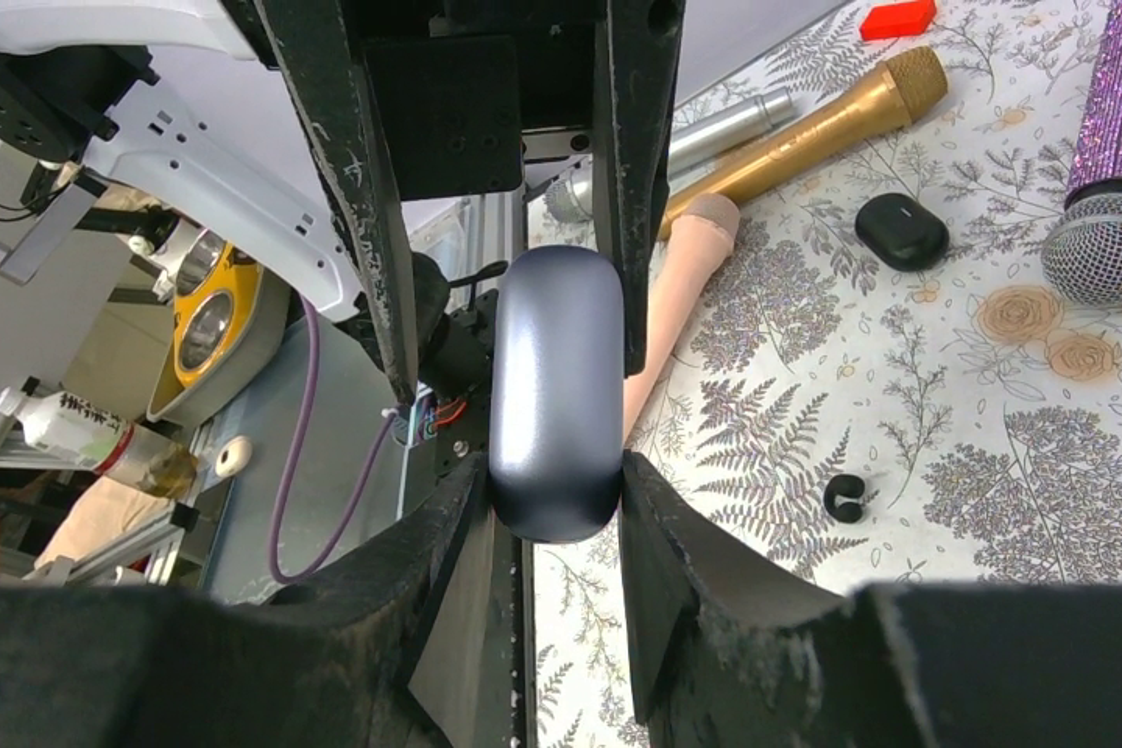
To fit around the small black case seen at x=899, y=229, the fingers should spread 39 millimetres.
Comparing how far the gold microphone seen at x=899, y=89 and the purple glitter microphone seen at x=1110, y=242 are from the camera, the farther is the gold microphone.
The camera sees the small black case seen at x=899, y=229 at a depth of 414 millimetres.
